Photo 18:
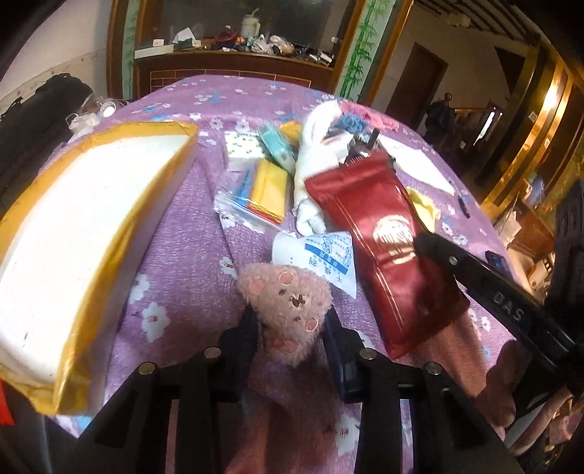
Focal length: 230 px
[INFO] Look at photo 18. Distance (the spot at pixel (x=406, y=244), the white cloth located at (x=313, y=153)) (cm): 12.7
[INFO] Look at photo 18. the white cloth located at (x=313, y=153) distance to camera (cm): 21.1
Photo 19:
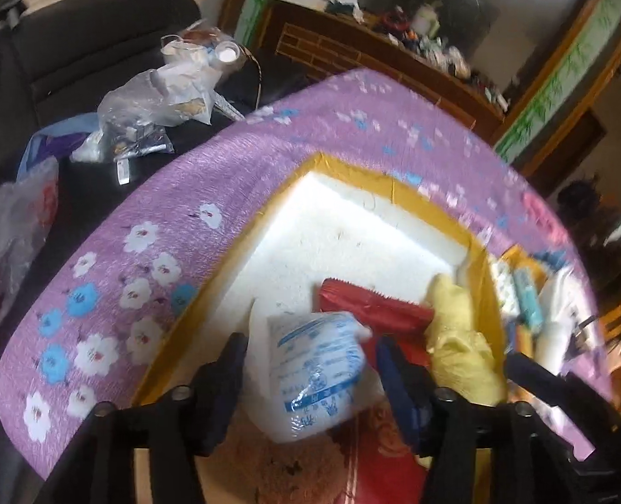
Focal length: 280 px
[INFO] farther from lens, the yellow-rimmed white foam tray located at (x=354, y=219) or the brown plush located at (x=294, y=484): yellow-rimmed white foam tray
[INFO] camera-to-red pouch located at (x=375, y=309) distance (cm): 16.3
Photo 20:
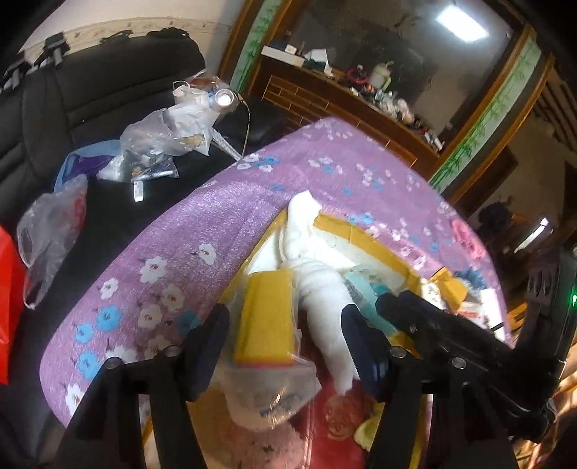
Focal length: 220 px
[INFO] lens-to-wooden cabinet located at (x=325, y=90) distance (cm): 91.1
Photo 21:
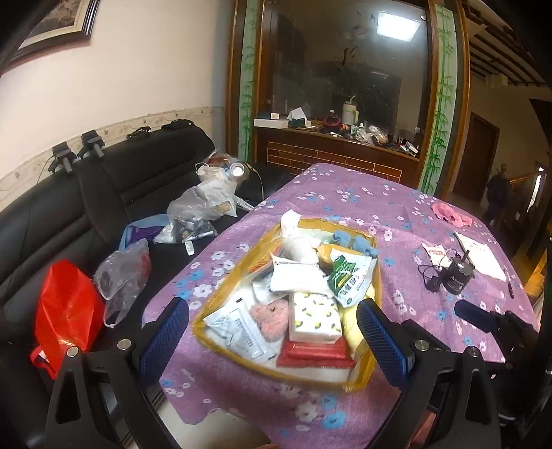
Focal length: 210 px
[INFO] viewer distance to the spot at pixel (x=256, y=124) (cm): 131.0
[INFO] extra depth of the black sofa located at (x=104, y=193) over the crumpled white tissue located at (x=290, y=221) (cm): 32.3
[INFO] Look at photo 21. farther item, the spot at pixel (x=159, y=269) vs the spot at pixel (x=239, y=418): spot at pixel (x=159, y=269)
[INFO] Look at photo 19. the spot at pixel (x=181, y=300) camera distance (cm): 13.9
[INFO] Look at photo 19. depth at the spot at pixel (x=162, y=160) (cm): 60.6
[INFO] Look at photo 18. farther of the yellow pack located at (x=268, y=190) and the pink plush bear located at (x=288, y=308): yellow pack
